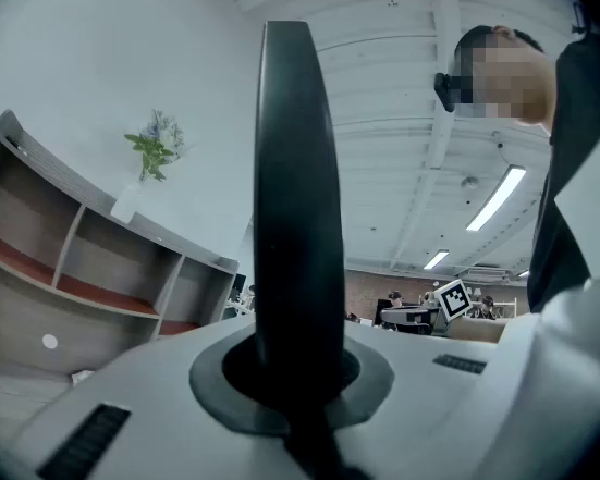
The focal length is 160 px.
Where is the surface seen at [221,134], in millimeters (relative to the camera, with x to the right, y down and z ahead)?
(-361, -496, 633)

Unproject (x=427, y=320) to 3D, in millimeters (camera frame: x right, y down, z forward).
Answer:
(270, 171, 288)

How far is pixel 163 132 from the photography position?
28.6cm

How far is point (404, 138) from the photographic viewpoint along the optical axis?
1402mm

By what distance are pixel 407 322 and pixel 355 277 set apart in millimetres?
4921

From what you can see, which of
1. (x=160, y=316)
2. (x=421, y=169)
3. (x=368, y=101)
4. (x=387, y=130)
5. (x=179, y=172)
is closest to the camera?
(x=160, y=316)

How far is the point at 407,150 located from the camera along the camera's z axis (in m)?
1.517

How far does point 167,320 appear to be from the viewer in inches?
19.54

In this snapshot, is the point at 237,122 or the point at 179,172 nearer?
the point at 179,172

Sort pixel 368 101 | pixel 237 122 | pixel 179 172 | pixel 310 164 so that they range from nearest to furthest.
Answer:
pixel 310 164 < pixel 179 172 < pixel 237 122 < pixel 368 101

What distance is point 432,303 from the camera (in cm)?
30.4

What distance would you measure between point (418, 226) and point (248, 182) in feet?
10.256

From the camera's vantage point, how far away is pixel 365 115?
1.316 metres

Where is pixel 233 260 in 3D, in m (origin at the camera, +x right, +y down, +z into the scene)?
(-0.292, 0.094, 0.689)

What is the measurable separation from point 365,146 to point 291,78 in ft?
6.613

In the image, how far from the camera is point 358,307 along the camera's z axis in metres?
4.464

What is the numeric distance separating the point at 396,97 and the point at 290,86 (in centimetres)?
176.0

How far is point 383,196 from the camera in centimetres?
233.3

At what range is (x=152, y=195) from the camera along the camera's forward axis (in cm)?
42.3

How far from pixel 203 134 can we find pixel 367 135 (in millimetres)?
1630

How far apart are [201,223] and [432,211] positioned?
3.026 m

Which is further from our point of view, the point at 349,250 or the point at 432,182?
the point at 349,250

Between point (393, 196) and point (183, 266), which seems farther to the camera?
point (393, 196)
